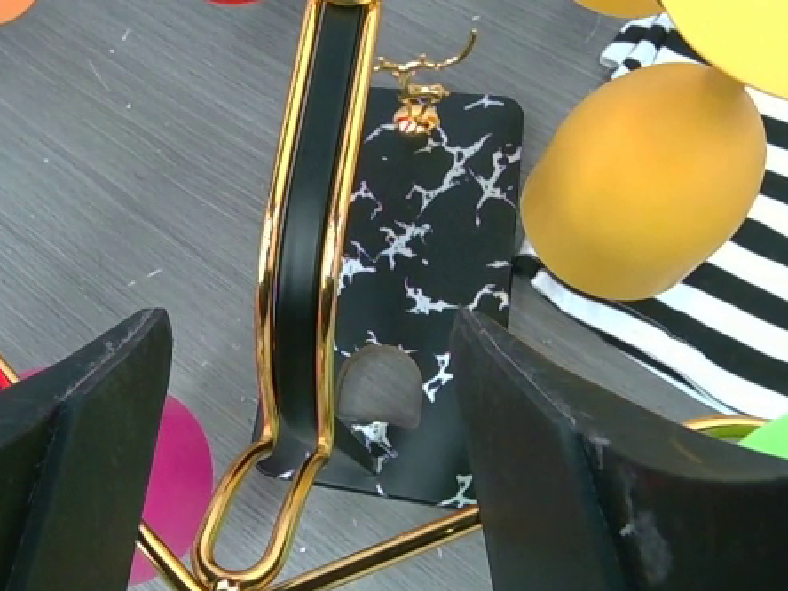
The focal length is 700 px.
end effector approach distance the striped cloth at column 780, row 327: 5 inches.
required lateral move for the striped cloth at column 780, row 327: Right.
